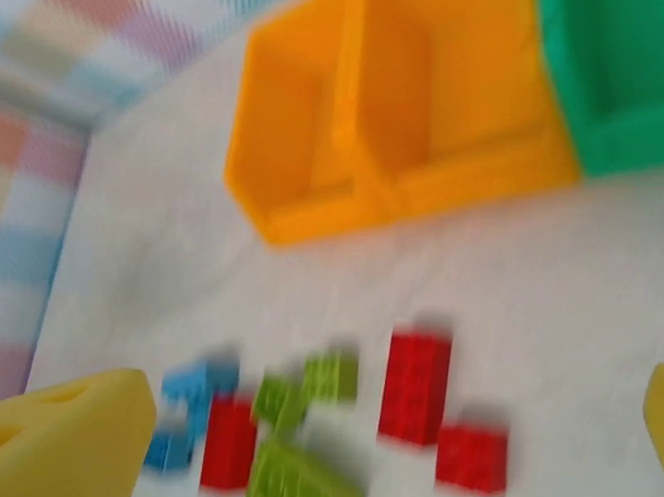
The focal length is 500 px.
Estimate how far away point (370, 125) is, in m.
0.301
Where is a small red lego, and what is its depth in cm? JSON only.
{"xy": [472, 452], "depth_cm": 25.3}
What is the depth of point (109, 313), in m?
0.588
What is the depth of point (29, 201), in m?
0.792
